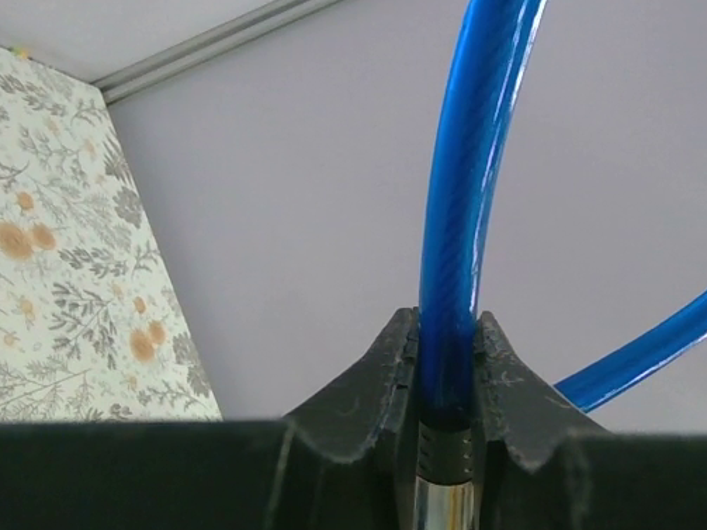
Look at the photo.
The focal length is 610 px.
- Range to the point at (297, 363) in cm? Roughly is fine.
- 85 cm
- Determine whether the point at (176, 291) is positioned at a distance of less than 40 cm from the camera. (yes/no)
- no
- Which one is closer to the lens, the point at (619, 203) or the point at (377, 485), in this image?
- the point at (377, 485)
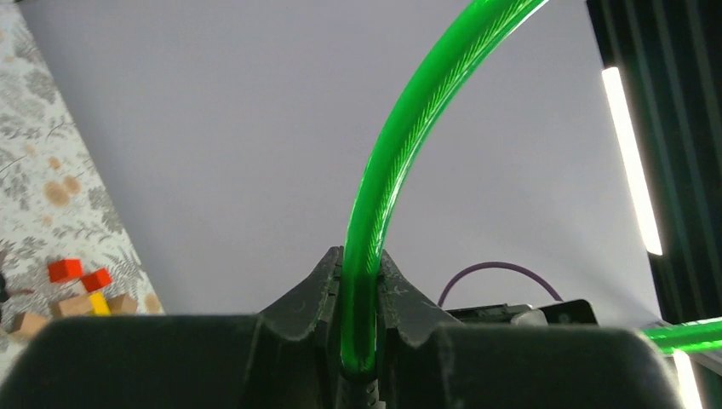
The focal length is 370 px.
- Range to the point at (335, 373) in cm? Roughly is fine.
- 10 cm
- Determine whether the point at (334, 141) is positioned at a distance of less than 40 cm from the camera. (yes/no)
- no
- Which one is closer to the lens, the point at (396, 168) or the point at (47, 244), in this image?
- the point at (396, 168)
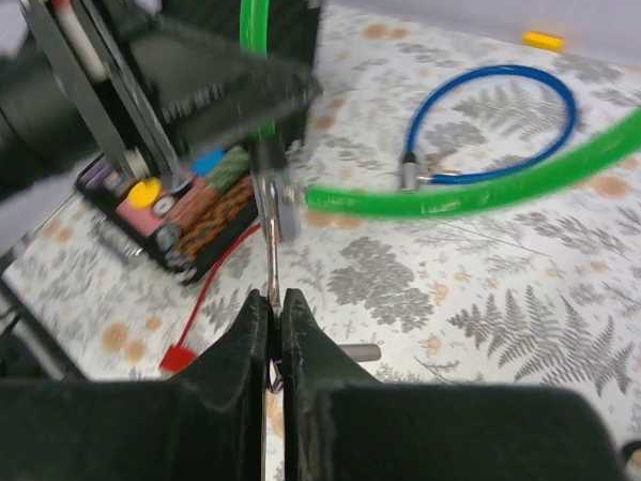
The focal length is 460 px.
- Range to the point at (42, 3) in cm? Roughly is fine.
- 17 cm
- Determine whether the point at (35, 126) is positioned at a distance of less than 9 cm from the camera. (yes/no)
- no
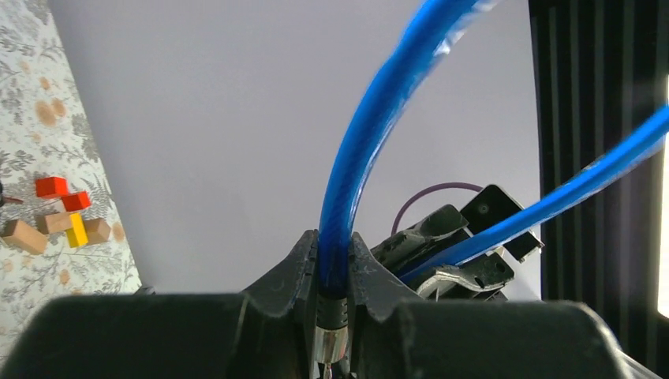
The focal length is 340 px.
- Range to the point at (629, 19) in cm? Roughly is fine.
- 162 cm
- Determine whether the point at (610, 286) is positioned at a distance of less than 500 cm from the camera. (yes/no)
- yes
